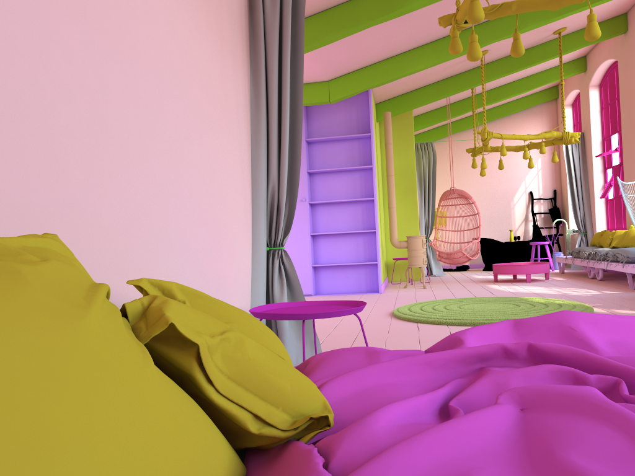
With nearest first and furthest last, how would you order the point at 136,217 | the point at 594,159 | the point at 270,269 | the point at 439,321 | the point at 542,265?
the point at 136,217
the point at 270,269
the point at 439,321
the point at 542,265
the point at 594,159

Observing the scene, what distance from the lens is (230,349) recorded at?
119cm

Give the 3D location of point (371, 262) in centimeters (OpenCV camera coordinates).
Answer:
(79, 27, 804)

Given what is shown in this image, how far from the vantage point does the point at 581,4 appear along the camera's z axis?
6780mm

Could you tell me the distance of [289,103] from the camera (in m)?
3.54

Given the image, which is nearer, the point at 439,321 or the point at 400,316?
the point at 439,321

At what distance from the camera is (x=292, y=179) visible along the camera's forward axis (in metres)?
3.65

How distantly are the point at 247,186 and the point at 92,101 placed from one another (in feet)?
5.55

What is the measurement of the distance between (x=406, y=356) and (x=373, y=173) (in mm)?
6448

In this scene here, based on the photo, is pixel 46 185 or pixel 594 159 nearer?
pixel 46 185

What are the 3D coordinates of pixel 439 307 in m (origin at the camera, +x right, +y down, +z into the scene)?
(1.24, 0.65, 5.60)

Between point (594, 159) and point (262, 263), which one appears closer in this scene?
point (262, 263)

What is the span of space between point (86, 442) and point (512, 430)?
0.79 m

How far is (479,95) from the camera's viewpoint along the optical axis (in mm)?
10891

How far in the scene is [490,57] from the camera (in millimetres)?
8659

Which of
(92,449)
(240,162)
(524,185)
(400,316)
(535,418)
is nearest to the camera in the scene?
(92,449)

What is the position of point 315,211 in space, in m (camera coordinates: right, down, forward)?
(-0.02, -0.50, 8.40)

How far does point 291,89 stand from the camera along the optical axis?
12.0 ft

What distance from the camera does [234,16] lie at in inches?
131

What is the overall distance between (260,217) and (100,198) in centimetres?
174

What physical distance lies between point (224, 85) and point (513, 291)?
556 cm

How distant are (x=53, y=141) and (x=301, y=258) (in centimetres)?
667

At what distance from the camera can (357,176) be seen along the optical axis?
8.29 m
